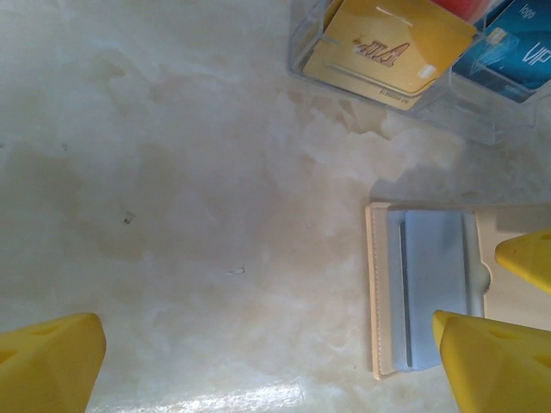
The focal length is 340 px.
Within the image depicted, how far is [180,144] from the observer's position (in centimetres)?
16.1

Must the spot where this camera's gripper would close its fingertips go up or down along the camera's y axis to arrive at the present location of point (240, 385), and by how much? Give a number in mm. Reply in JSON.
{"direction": "down", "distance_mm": 52}

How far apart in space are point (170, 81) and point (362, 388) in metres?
0.20

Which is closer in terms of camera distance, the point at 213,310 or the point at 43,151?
the point at 43,151

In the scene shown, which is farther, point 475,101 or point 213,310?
point 475,101

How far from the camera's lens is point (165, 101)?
16.0 centimetres

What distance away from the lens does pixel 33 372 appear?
68mm

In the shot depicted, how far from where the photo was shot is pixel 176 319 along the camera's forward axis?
153 mm

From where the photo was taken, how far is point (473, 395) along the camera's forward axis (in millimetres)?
81

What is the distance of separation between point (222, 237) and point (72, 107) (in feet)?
0.28

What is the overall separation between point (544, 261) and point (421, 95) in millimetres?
125

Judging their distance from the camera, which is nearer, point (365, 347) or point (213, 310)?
point (213, 310)

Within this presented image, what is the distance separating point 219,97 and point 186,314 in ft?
0.35

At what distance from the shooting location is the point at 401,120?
0.23m

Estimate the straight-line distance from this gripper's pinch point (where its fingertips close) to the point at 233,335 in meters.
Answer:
0.08

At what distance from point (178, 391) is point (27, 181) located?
10.9 centimetres

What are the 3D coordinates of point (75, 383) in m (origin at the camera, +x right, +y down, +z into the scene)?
(-0.048, 0.043, 0.082)

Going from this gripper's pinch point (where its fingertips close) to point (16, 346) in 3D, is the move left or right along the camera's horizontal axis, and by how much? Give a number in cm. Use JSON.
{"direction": "left", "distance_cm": 5.5}

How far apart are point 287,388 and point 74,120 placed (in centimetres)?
16.4

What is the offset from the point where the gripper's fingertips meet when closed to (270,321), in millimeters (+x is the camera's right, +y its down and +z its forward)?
(0, 24, 81)

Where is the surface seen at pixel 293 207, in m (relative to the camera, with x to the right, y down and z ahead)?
(0.013, -0.001, 0.186)

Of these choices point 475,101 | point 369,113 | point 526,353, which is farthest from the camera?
point 475,101

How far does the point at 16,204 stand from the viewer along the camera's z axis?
0.13 metres

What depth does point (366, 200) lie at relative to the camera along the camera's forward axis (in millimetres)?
211

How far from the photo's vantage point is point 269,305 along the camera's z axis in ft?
0.57

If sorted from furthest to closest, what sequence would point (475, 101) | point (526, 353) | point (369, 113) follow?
point (475, 101) > point (369, 113) > point (526, 353)

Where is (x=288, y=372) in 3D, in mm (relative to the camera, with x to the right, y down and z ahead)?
(10, 85, 177)
